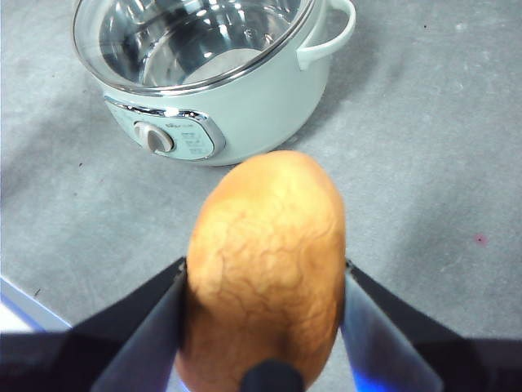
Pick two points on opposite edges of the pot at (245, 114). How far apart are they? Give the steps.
Physical size ~ 22.2 cm
Edges: (99, 82), (326, 82)
Size in the image = 326 - 99 = 227 px
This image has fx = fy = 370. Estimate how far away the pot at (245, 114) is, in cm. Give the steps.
Distance = focal length * physical size / size in the image = 370 * 22.2 / 227 = 36.2 cm
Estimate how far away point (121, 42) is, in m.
0.389
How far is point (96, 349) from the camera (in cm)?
6.8
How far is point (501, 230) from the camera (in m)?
0.337
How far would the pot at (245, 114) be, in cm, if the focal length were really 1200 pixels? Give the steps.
Distance = focal length * physical size / size in the image = 1200 * 22.2 / 227 = 117.4 cm
